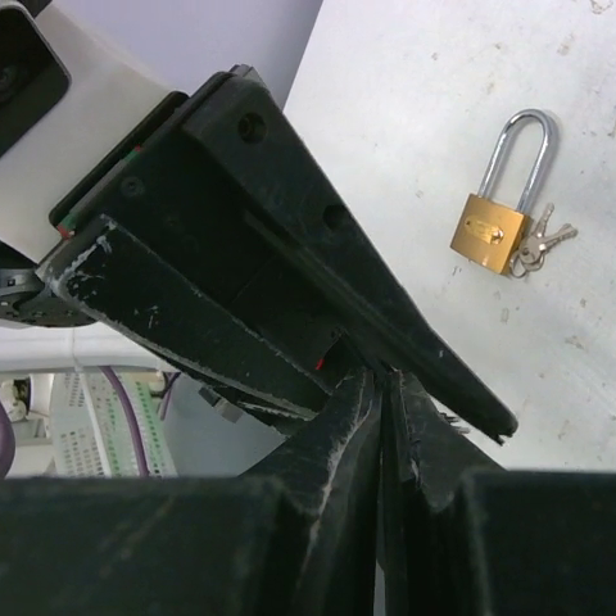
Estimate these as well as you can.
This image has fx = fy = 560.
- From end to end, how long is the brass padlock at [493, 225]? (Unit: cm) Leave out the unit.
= 11.6
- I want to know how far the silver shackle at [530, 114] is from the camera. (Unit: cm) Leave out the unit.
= 39.9
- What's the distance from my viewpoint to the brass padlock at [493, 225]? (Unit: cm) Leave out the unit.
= 40.6
